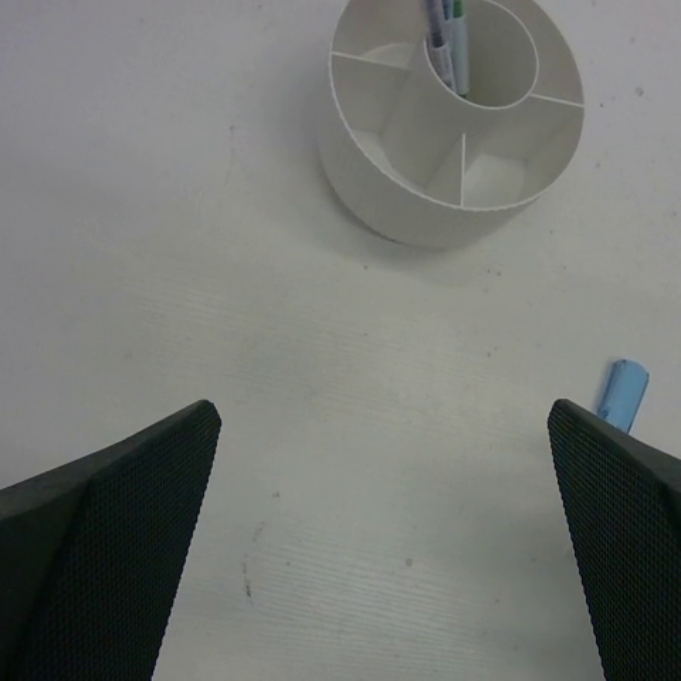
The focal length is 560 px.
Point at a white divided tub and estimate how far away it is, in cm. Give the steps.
Position in the image: (434, 166)
Edges: (321, 124), (582, 124)
Apparent span = 582 − 321 = 261 px
True span ≈ 14.8 cm
Depth = focal length × true span ÷ apparent span = 560 × 14.8 ÷ 261 = 31.8 cm
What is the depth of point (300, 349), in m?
0.35
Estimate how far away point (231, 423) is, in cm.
33.0
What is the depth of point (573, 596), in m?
0.37
